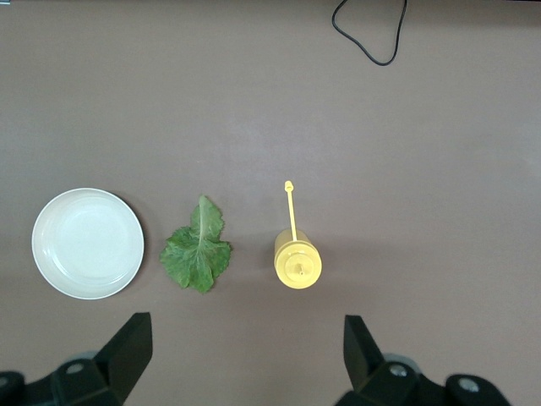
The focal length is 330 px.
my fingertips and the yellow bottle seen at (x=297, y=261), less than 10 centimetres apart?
No.
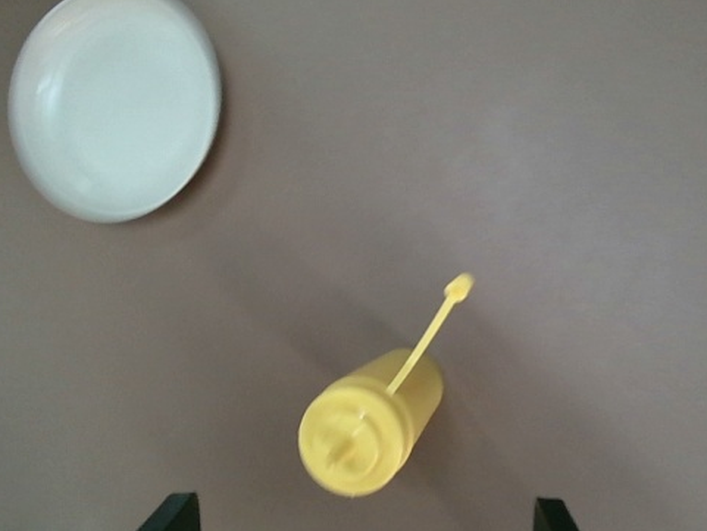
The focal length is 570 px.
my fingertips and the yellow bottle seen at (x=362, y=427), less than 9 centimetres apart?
No.
